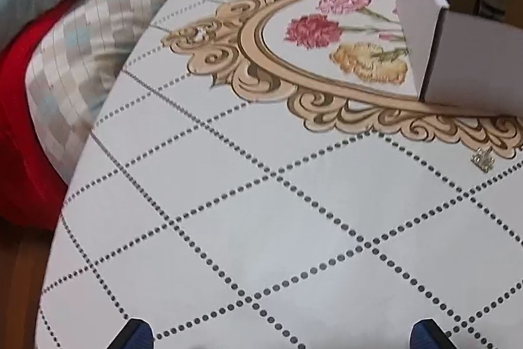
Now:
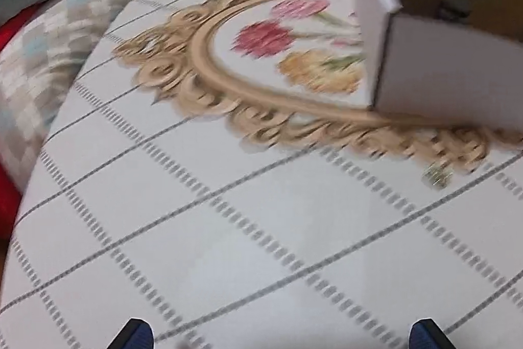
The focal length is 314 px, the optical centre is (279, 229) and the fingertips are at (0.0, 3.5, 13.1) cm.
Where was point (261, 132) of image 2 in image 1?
[319, 117]
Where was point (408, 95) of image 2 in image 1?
[453, 86]
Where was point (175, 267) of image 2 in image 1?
[236, 242]
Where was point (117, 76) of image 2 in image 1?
[169, 62]
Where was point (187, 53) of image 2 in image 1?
[238, 44]
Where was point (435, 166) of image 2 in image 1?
[478, 152]
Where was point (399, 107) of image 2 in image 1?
[444, 97]
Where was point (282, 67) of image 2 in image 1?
[333, 58]
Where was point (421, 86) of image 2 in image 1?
[464, 78]
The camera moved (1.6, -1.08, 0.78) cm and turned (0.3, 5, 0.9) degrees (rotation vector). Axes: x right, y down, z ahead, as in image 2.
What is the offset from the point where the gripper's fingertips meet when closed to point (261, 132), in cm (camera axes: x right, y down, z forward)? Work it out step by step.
In image 1: (319, 117)
Lens distortion: small
Without the rotation = (319, 117) rotated by (-0.3, -5, -0.9) degrees = (290, 119)
Parallax in x = 290 - 261 = 29 px
Pixels from centre = 290 - 279 = 11 px
Depth = (focal length · move right - pixels from centre · move ahead) / parallax = (314 · 1.6 - 11 · 0.78) / 29 = (502.4 - 8.58) / 29 = 493.82 / 29 = 17.0 cm
Right of the camera ≈ -1.0 cm
Down from the camera ≈ -5.5 cm
From the fingertips = (right, down, depth) - fingertips = (-1.0, -5.5, 17.0) - (0.0, 3.5, 13.1) = (-1.0, -9.0, 3.9) cm
Is that point where the fingertips would close? no
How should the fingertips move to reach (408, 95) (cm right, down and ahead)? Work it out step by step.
In image 1: (453, 86)
Lens distortion: too large to triangulate
Depth ≈ 14.5 cm
Right of the camera ≈ 6.8 cm
Down from the camera ≈ -7.1 cm
From the fingertips = (right, down, depth) - fingertips = (6.8, -7.1, 14.5) - (0.0, 3.5, 13.1) = (6.8, -10.6, 1.4) cm
Is that point where the fingertips would close? no
